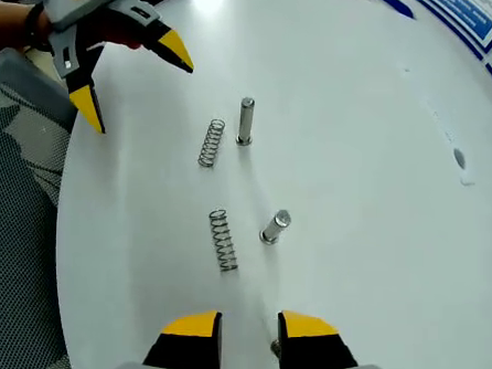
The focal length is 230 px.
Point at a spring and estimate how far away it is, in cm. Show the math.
Position in the image: (217, 217)
Edge pixels: (215, 210), (229, 270)
Size in pixels = sqrt((229 - 215)^2 + (270 - 210)^2) = 62 px
Physical size ≈ 5.5 cm
Distance = focal length * physical size / size in pixels = 230 * 5.5 / 62 = 20.4 cm
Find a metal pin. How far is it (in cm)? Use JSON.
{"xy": [247, 104], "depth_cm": 18.3}
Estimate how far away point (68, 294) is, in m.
0.166
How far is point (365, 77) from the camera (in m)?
0.307
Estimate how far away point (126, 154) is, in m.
0.223
